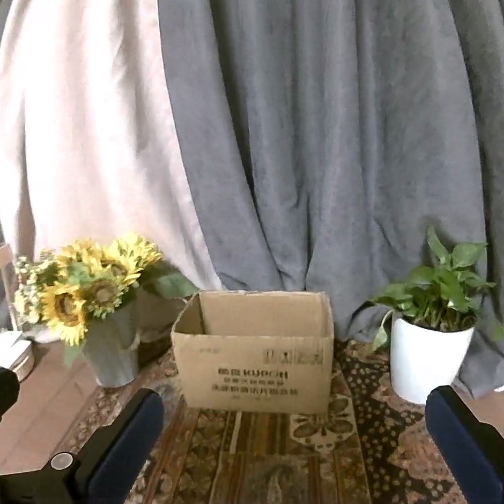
### If you stood in front of the camera facing into its lens, which hand would be on the side of the white potted plant: left or right?
Left

### Placing a thin print of this photo face up on a lightbox and looking down, which side would the white potted plant appear on: left or right?
Right

